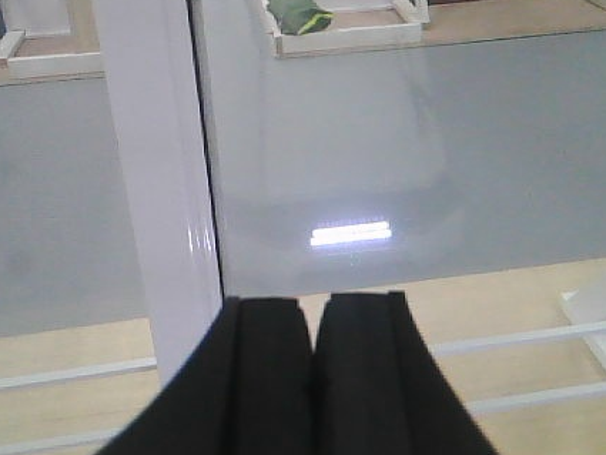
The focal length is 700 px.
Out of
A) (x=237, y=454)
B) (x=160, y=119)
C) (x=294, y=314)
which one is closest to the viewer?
(x=237, y=454)

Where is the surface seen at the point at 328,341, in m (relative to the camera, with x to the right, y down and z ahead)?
(0.004, 0.016, 0.100)

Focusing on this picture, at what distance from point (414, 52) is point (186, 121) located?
0.22 metres

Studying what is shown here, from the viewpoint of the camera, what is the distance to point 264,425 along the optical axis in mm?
87

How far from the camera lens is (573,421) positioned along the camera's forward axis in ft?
3.78

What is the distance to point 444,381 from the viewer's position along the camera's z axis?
3.81 inches

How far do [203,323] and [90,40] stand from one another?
32.1 centimetres

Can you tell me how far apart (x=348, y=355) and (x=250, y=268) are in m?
0.66

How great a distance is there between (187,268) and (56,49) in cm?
24.4

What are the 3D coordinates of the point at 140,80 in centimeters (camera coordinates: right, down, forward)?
(-13.8, -12.5, 59.0)

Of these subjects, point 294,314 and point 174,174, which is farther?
point 174,174

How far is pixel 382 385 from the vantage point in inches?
3.59

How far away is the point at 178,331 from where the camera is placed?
2.478ft

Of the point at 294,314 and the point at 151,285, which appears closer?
the point at 294,314

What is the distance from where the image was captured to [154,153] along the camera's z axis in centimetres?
63.3

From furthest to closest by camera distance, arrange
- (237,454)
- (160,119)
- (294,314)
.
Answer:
(160,119) → (294,314) → (237,454)

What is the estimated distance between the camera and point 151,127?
618 millimetres

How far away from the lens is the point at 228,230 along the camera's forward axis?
0.75 meters

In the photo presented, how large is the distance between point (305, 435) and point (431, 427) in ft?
0.05

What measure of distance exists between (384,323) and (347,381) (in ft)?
0.05

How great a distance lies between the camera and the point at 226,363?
0.10 m

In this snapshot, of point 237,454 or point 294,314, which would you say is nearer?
point 237,454

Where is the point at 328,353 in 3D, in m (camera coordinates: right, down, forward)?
(0.004, 0.017, 0.097)
